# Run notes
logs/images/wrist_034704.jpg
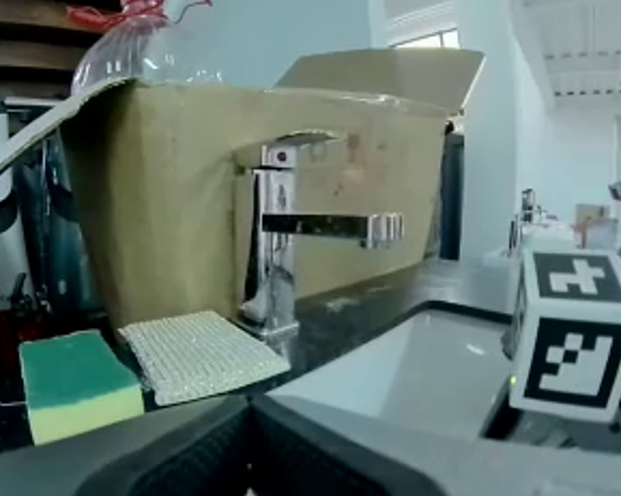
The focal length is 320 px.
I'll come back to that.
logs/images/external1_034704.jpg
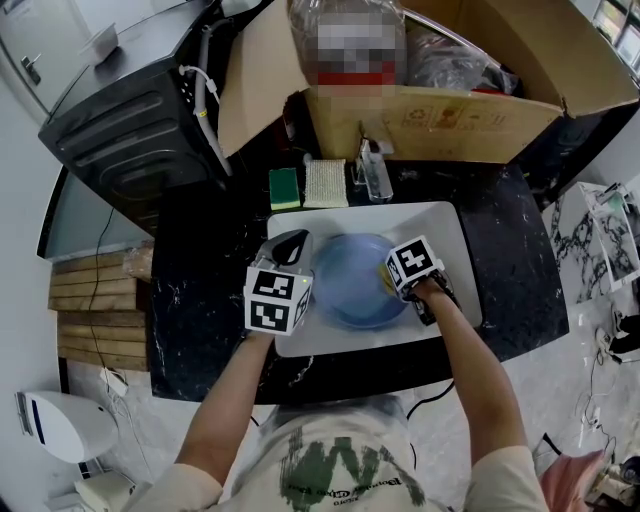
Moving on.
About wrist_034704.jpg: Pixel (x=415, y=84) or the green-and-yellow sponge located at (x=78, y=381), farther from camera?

pixel (x=415, y=84)

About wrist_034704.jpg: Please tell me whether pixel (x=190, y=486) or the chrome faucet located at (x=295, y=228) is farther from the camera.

chrome faucet located at (x=295, y=228)

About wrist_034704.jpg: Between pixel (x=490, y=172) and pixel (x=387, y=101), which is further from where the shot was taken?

pixel (x=490, y=172)

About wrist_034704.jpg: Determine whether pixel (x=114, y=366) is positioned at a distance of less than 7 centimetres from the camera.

no

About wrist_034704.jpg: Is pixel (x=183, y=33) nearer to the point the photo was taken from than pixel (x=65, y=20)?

yes

